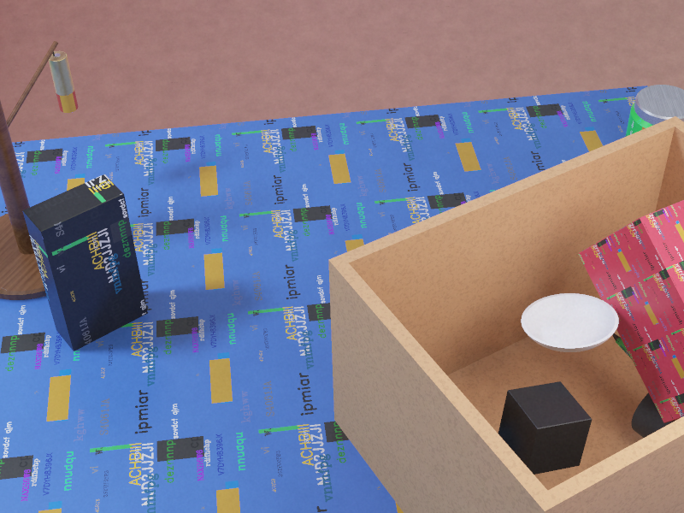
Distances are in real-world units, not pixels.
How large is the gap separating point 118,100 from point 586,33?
121.2cm

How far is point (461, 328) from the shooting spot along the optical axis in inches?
43.43

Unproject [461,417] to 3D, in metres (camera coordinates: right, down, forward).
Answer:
(0.090, 0.121, 0.830)

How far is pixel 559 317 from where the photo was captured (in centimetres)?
103.5

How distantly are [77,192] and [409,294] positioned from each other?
0.351 metres

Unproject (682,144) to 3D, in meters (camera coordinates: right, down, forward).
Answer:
(0.336, -0.111, 1.086)

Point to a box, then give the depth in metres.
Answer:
[87, 261], 1.120 metres

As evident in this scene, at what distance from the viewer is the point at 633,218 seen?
3.765ft

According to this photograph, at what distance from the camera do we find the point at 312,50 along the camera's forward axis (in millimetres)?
2831

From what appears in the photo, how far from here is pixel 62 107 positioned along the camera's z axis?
1.257 metres

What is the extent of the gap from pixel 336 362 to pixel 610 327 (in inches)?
10.00

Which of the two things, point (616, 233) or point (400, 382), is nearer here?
point (400, 382)

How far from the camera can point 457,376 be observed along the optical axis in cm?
114.0

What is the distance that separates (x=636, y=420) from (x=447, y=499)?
234 mm

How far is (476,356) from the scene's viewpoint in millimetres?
1149

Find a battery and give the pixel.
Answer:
[63,82]

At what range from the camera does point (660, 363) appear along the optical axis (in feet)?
3.246

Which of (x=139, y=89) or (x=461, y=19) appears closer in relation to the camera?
(x=139, y=89)

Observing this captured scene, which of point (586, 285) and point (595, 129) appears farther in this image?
point (595, 129)
